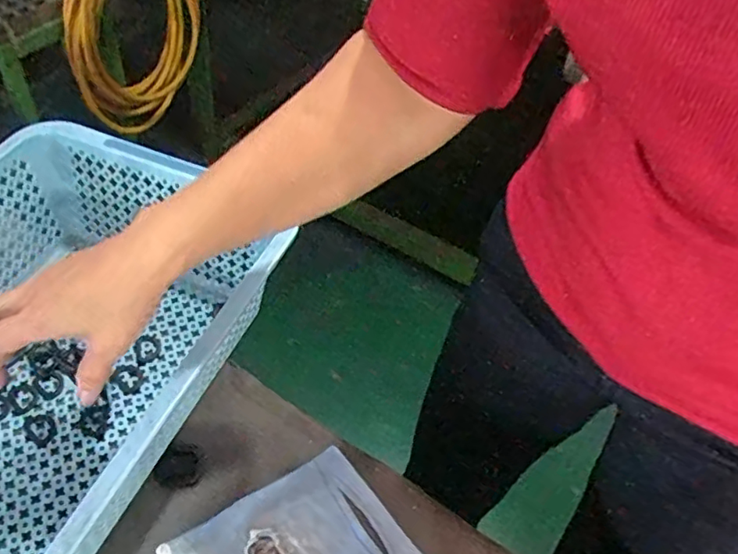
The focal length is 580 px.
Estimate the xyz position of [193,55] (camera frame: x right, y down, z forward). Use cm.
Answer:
(-47.1, -57.4, 155.9)

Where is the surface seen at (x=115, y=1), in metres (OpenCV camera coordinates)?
(-0.608, -0.645, 1.388)

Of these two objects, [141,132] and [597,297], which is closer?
[597,297]

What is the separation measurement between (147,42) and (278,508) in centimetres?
149.8

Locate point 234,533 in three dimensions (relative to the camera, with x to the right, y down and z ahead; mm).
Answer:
(-96, 185, 387)

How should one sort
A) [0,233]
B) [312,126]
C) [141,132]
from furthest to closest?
[141,132] → [0,233] → [312,126]

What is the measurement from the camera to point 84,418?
1.494ft

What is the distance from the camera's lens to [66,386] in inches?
18.49

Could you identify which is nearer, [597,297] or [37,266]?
[597,297]

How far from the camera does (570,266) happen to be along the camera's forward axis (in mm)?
414

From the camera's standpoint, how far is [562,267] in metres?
0.421

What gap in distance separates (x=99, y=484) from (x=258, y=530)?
129mm

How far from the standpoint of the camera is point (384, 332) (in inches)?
24.90

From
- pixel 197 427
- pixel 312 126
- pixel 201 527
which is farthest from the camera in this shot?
pixel 197 427

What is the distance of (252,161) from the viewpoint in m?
0.351

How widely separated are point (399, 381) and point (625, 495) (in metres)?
0.236

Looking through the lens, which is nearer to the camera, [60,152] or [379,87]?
[379,87]

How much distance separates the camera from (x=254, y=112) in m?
1.988

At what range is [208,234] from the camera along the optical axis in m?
0.337

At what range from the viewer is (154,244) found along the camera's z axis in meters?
0.327

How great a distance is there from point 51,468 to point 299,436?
0.685 feet

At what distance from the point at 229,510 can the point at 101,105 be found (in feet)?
4.188

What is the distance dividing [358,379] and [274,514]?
9.62 inches
